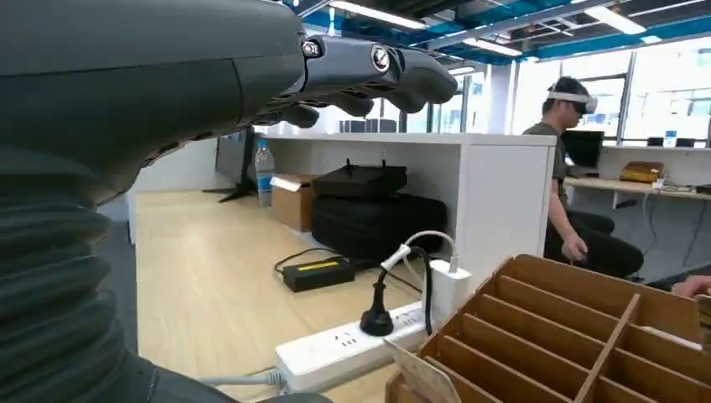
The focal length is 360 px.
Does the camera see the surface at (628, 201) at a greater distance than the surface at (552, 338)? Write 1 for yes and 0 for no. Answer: 1
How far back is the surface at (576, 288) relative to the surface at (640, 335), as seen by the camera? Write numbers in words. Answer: five centimetres
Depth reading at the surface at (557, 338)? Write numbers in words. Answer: twenty-six centimetres
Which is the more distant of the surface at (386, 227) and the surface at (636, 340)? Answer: the surface at (386, 227)
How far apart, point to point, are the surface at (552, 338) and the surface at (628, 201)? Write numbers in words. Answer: two hundred forty-eight centimetres
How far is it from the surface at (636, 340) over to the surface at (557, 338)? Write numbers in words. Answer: five centimetres
